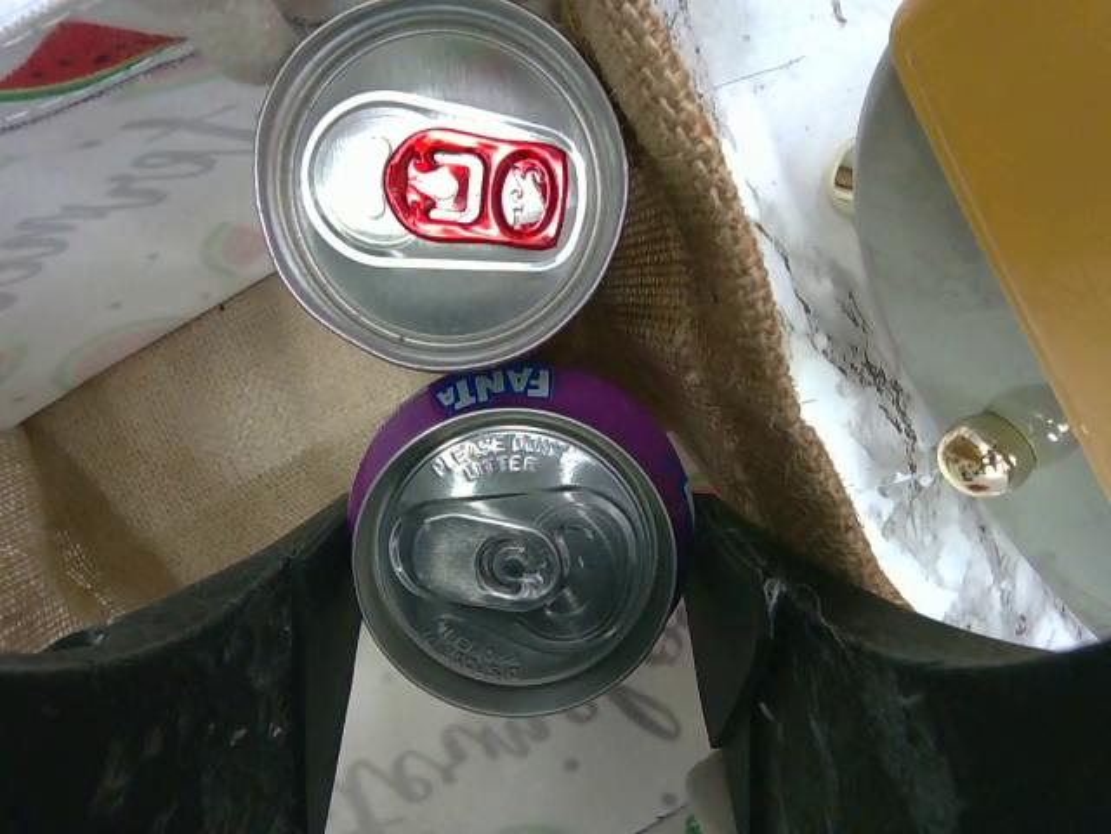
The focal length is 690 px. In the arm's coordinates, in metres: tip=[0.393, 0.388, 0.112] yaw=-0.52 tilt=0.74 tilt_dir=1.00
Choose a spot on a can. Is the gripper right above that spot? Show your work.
Can: at (441, 169)
Spot straight below the gripper: (527, 504)
Error right in the image ≈ -0.012 m
Error up in the image ≈ 0.059 m
Image right, in the arm's axes = (cos(yaw), sin(yaw)) = (cos(-0.52), sin(-0.52)) = (0.868, -0.497)
Image up, in the arm's axes = (-sin(yaw), cos(yaw)) = (0.497, 0.868)
Move = error right × image right + error up × image up = -0.012 × (0.868, -0.497) + 0.059 × (0.497, 0.868) = (0.019, 0.057) m
New position = tip + move = (0.393, 0.388) + (0.019, 0.057) = (0.412, 0.445) m
Distance to move = √(0.019² + 0.057²) = 0.060 m
Lined up (within 0.02 m)? 0.060 ≥ 0.02, so no
